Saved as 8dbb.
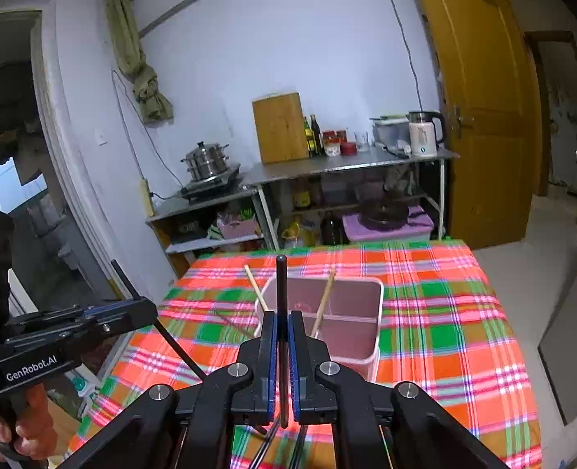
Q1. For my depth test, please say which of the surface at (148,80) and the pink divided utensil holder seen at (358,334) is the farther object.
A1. That's the surface at (148,80).

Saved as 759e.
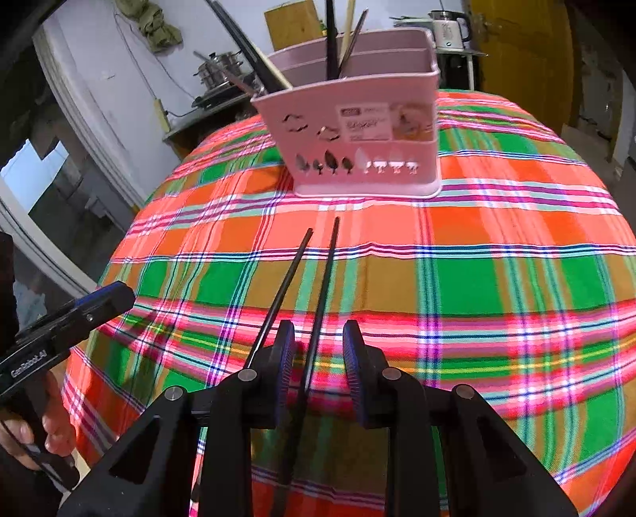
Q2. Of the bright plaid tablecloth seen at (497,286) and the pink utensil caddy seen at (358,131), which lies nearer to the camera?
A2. The bright plaid tablecloth.

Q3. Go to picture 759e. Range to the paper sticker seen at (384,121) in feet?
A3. It's about 0.5 feet away.

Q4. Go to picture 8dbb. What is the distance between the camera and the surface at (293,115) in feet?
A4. Roughly 4.9 feet.

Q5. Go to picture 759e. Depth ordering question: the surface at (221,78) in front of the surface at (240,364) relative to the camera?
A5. no

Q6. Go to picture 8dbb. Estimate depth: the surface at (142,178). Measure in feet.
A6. About 4.5 feet.

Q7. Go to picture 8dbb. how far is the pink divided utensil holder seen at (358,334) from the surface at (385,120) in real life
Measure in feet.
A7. Straight line: 4.5 feet.

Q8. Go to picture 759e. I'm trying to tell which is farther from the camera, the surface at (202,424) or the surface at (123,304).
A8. The surface at (123,304) is more distant.

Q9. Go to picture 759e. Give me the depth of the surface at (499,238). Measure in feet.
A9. Its depth is about 0.5 feet.

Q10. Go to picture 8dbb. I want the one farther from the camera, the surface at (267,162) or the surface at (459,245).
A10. My answer is the surface at (267,162).

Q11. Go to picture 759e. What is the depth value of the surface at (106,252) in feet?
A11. It's roughly 6.6 feet from the lens.

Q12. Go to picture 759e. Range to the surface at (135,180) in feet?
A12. The surface at (135,180) sits about 3.3 feet away.

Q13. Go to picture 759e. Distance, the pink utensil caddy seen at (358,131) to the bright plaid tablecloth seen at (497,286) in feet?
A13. It's about 0.5 feet.

